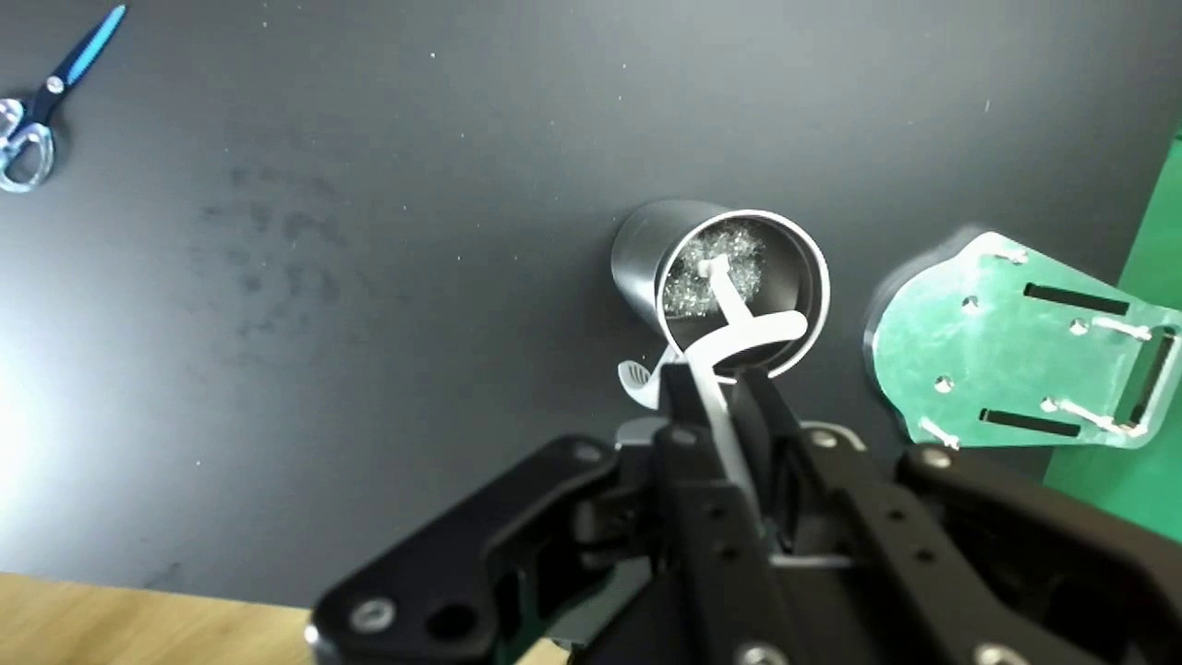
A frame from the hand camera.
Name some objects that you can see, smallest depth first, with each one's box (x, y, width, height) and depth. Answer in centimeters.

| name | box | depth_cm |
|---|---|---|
| blue scissors | [0, 5, 126, 188] | 49.5 |
| green plate | [868, 233, 314, 215] | 57.4 |

